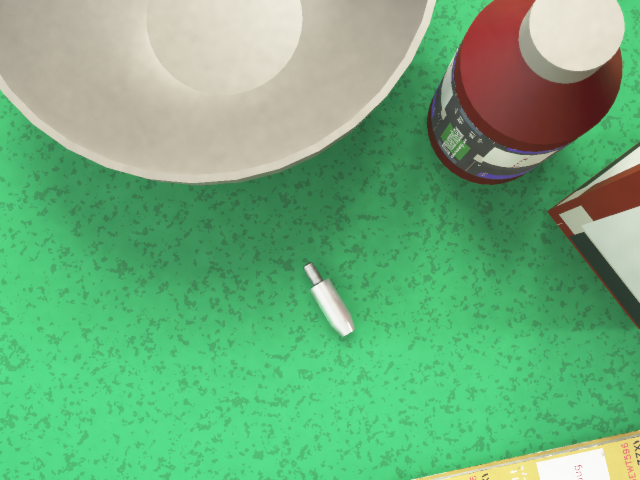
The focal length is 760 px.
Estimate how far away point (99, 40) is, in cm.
35.4
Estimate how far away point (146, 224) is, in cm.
36.0
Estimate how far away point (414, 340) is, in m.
0.35
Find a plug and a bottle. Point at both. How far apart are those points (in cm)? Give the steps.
Plug: at (329, 301), depth ≈ 34.6 cm
Bottle: at (525, 85), depth ≈ 25.7 cm
Difference across the image ≈ 10.4 cm
Depth difference = 34.6 - 25.7 = 8.9 cm
Distance = √(difference across the image² + depth difference²) = √(10.4² + 8.9²) = 13.7 cm
